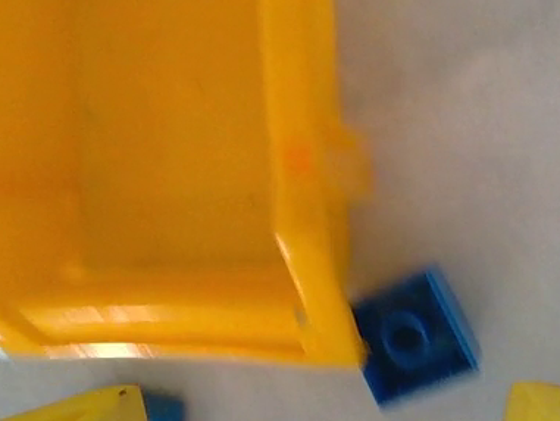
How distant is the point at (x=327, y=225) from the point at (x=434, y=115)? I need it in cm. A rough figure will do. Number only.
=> 8
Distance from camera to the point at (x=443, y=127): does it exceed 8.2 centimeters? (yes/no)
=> yes
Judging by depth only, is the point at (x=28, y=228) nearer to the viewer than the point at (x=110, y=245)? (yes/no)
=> yes
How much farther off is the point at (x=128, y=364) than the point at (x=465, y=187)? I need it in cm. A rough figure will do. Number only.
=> 4
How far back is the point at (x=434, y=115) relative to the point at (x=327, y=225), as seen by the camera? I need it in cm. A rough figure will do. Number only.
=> 6
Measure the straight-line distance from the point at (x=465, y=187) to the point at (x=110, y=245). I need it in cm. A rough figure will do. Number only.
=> 13
